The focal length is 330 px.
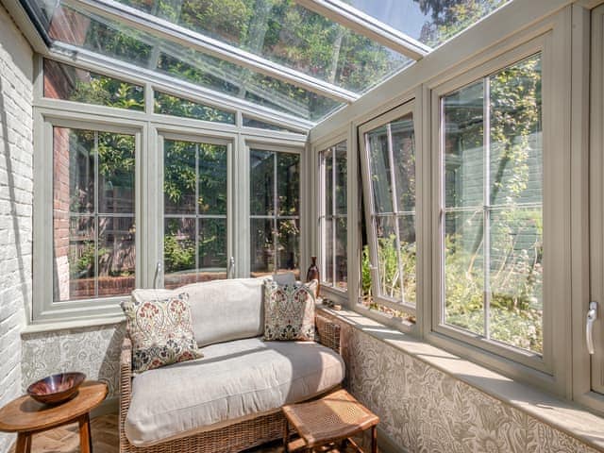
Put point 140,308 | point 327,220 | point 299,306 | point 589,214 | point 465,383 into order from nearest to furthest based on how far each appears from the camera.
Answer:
point 589,214 → point 465,383 → point 140,308 → point 299,306 → point 327,220

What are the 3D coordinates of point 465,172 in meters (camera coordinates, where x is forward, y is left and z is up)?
(1.83, -0.90, 0.30)

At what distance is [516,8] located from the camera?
59.0 inches

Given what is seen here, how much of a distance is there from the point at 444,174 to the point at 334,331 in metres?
1.37

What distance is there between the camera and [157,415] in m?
1.79

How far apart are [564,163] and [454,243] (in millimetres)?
694

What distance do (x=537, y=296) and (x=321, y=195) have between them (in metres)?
2.23

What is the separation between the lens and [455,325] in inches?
75.4

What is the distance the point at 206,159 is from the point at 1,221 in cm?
157

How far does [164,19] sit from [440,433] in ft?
9.91

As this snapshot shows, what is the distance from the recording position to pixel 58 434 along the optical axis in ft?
7.48

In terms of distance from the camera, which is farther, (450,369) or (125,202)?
(125,202)

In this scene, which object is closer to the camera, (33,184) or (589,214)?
(589,214)

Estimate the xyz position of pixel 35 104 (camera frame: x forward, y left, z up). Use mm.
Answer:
(2508, 2009, 921)

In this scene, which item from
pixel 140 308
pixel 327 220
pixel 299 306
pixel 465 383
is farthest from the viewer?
pixel 327 220

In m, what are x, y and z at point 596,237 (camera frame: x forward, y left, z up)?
(1.28, -1.14, -0.04)

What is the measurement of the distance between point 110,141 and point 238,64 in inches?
49.6

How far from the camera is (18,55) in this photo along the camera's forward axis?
88.6 inches

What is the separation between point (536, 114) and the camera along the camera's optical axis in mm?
1483

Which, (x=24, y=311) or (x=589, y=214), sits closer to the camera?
(x=589, y=214)

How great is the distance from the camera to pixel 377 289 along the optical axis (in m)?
2.64

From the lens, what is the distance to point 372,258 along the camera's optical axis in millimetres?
2703

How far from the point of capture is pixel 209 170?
10.4 ft
